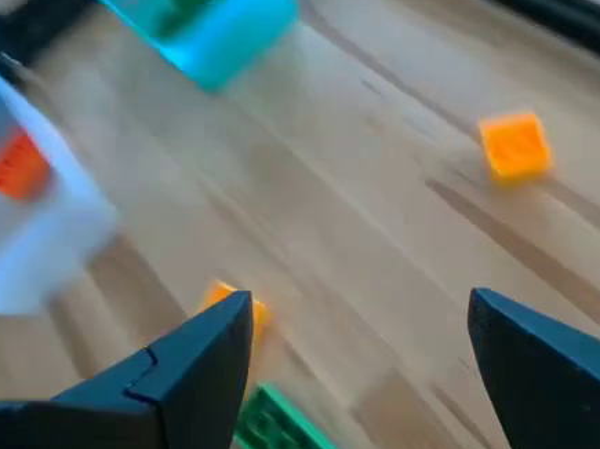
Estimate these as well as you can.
point (18,2) depth value ... 502 mm
point (113,222) camera distance ... 357 mm
lens-to-point (437,433) distance ... 237 mm
point (104,179) behind point (311,251) (depth) ... 88 mm
point (3,212) observed depth ... 410 mm
measured depth of point (512,278) ... 253 mm
line length point (3,212) to point (437,433) ... 401 mm
